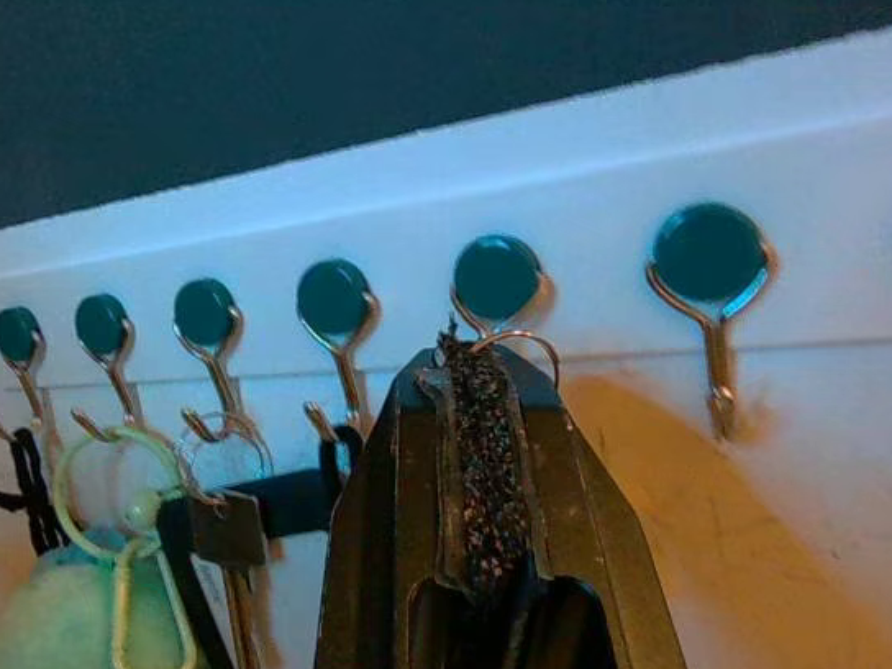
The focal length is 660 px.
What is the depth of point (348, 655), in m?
0.06
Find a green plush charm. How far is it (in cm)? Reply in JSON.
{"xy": [77, 625], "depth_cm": 18.2}
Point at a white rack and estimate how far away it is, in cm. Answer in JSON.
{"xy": [791, 150], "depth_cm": 11.6}
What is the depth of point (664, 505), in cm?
13.8
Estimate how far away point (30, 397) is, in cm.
21.9
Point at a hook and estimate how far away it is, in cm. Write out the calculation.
Position in the image: (494, 297)
Edges: (457, 310), (531, 251)
Span in pixels = sqrt((531 - 457)^2 + (310 - 251)^2) = 95 px
Real span: about 2.1 cm
Depth = focal length * real span / span in pixels = 660 * 2.1 / 95 = 14.6 cm
